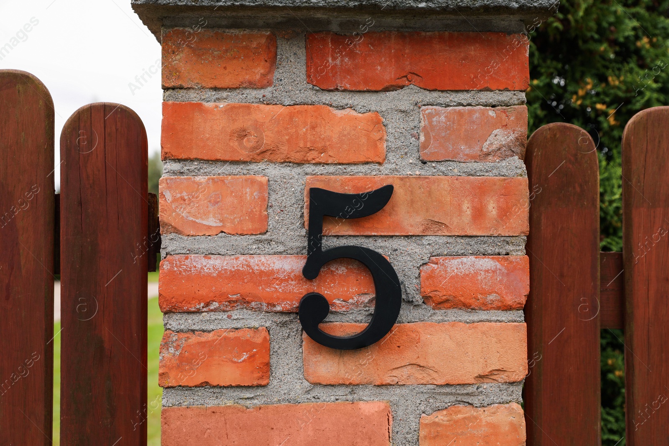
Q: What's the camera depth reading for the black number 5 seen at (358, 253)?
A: 57.5 centimeters.
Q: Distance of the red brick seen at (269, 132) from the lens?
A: 58.9 centimeters.
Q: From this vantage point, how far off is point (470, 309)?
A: 60.2 centimeters.
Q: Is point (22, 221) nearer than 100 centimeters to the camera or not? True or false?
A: True.
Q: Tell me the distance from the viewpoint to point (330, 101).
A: 59.6 centimeters.
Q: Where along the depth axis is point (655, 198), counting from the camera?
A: 64.4 centimeters.
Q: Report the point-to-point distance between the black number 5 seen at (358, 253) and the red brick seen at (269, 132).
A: 16.8 centimeters.
